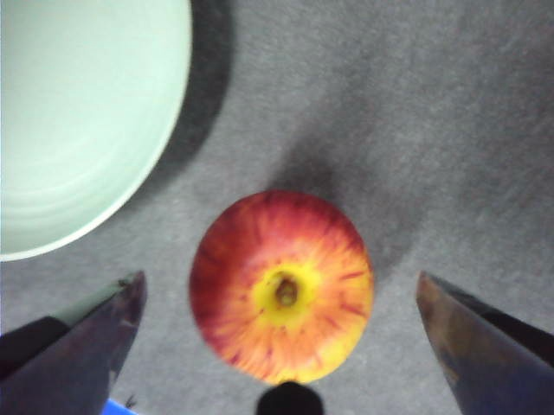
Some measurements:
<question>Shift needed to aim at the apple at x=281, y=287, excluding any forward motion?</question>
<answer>0.1 cm left and 0.3 cm down, then it's aligned.</answer>
